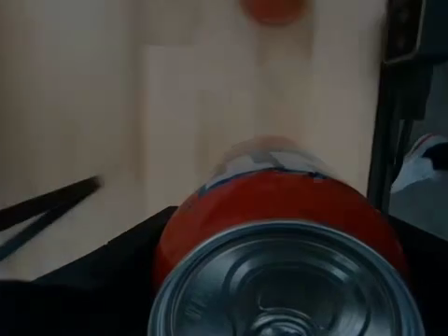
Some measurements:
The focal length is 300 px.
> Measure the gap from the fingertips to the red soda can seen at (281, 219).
Approximately 4.9 centimeters.
